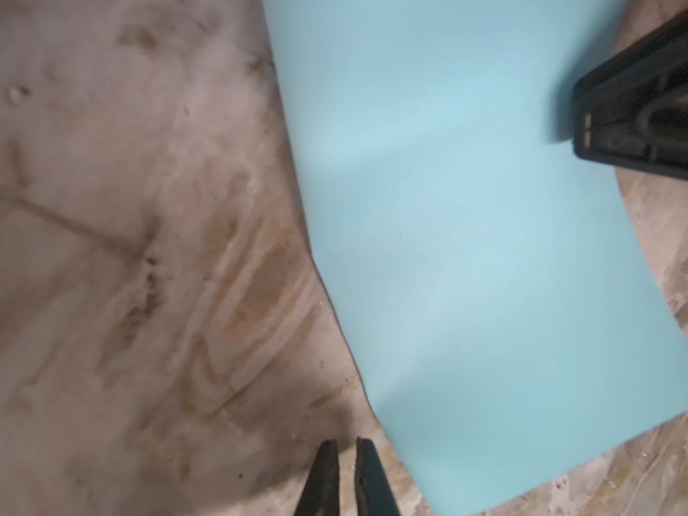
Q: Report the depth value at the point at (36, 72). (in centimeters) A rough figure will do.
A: roughly 7cm
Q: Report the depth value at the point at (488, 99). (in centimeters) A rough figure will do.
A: roughly 9cm
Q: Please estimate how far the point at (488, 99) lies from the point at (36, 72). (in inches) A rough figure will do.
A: roughly 4in
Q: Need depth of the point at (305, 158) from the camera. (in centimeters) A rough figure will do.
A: roughly 8cm
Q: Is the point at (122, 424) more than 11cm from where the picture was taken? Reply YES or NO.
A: NO
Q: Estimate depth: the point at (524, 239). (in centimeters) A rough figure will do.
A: roughly 10cm
